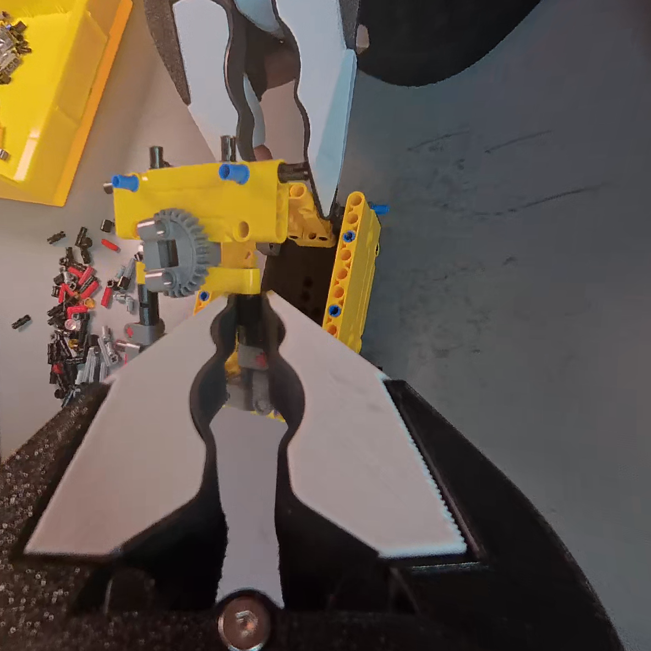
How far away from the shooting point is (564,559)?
68 millimetres

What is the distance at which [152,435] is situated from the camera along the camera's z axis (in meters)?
0.078

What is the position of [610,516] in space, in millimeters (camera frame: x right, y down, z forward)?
(119, 83, 210)

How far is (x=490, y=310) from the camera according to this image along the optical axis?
0.242 metres

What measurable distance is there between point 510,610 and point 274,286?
17.9 centimetres

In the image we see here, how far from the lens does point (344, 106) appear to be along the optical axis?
7.52 inches

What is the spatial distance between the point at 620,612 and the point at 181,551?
0.213m

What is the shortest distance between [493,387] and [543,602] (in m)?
0.178

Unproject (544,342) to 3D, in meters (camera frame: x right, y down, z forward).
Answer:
(0.101, 0.009, 0.232)

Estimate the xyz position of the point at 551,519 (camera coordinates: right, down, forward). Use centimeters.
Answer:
(9.8, 8.8, 21.4)

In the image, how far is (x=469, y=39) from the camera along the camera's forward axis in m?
0.264

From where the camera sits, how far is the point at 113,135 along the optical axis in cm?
34.3

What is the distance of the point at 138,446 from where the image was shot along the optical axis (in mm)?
75

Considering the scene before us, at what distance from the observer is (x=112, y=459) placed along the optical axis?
72 millimetres

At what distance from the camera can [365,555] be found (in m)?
0.065
